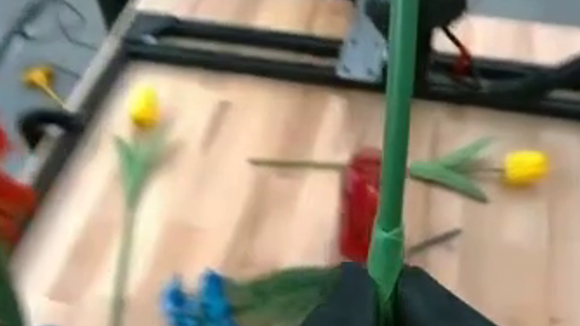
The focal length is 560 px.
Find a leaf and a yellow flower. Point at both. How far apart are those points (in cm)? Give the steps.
Leaf: at (428, 170), depth ≈ 62.8 cm
Yellow flower: at (525, 162), depth ≈ 60.9 cm
Difference in the image plane ≈ 10.3 cm
Depth difference = 62.8 - 60.9 = 1.9 cm
Total distance = sqrt(difference in the image plane^2 + depth difference^2) = sqrt(10.3^2 + 1.9^2) = 10.5 cm
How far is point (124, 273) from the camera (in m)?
0.560
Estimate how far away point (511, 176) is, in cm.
61.4
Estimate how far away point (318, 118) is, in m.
0.681
